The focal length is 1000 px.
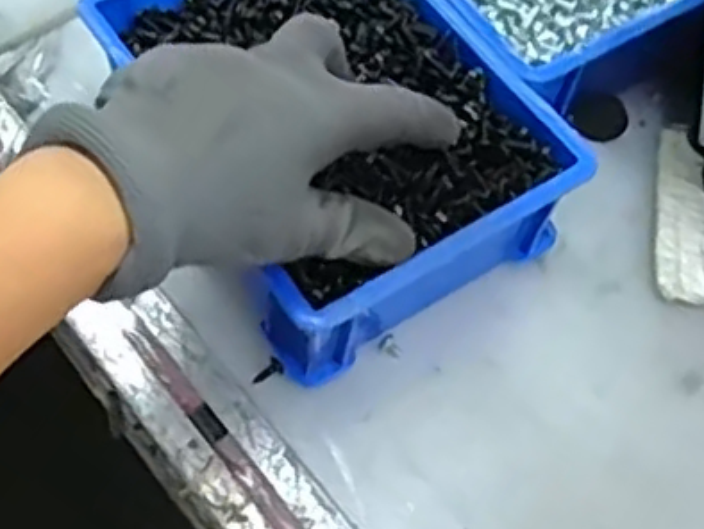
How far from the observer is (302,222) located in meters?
0.343

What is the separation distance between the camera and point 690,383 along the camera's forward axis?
43.4 centimetres

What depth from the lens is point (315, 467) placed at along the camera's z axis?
0.402 meters

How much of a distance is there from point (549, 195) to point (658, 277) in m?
0.080

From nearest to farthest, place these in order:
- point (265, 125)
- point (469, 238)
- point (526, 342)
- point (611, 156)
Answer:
point (265, 125)
point (469, 238)
point (526, 342)
point (611, 156)

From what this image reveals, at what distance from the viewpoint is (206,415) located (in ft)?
1.344

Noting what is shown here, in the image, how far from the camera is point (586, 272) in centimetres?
45.4

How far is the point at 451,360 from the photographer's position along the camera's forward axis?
432 mm

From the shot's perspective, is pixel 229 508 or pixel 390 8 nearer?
pixel 229 508

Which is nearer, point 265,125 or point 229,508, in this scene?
point 265,125

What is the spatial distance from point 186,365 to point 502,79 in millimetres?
180

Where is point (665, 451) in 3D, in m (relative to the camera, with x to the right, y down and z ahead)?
(0.130, 0.077, 0.422)

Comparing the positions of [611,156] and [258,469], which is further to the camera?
[611,156]

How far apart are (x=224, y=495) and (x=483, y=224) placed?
14.6 cm

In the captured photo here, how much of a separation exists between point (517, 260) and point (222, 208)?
0.181m

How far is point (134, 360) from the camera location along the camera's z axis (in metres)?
0.419

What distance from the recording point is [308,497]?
1.298 feet

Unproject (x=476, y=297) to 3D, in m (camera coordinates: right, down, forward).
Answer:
(0.055, 0.014, 0.446)

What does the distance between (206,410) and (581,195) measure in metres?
0.200

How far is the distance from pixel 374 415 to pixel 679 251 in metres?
0.158

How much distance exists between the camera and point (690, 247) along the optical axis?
1.489ft

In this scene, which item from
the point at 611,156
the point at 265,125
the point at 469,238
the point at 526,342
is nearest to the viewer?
the point at 265,125

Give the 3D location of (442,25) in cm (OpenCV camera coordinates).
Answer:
(4.0, -10.7, 44.4)
